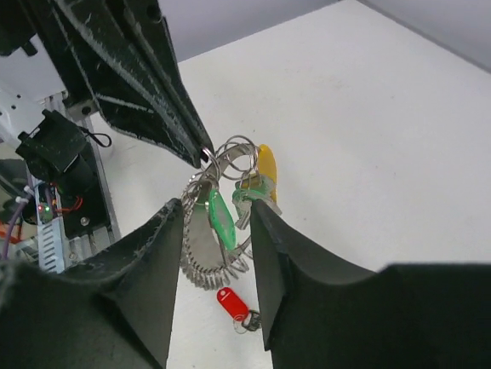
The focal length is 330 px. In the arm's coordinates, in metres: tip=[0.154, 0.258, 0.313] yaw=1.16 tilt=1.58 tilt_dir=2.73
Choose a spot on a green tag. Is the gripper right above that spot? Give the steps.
Green tag: pixel (221, 219)
Where the gripper would land: (258, 348)
Offset right in the image ≈ -0.003 m
Offset up in the image ≈ 0.014 m
Image right, in the arm's axes = (cos(yaw), sin(yaw)) = (cos(1.16), sin(1.16)) = (0.399, 0.917)
Image up, in the arm's axes = (-sin(yaw), cos(yaw)) = (-0.917, 0.399)
Move = offset right · image right + offset up · image up = -0.003 · (0.399, 0.917) + 0.014 · (-0.917, 0.399) = (-0.014, 0.003) m
Goal = tip + move = (0.154, 0.258) + (-0.014, 0.003) = (0.140, 0.261) m
Distance to move = √((-0.014)² + 0.003²) = 0.014 m
Lined up (within 0.02 m)? 0.014 < 0.02, so yes
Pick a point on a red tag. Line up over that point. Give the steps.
Red tag: pixel (227, 296)
Where the gripper would land: (258, 348)
Offset right in the image ≈ -0.035 m
Offset up in the image ≈ 0.058 m
Image right, in the arm's axes = (cos(yaw), sin(yaw)) = (cos(1.16), sin(1.16)) = (0.399, 0.917)
Image up, in the arm's axes = (-sin(yaw), cos(yaw)) = (-0.917, 0.399)
Move = offset right · image right + offset up · image up = -0.035 · (0.399, 0.917) + 0.058 · (-0.917, 0.399) = (-0.067, -0.009) m
Goal = tip + move = (0.154, 0.258) + (-0.067, -0.009) = (0.087, 0.249) m
Distance to move = √((-0.067)² + (-0.009)²) = 0.068 m
Lined up already (within 0.02 m)? 0.068 ≥ 0.02, so no
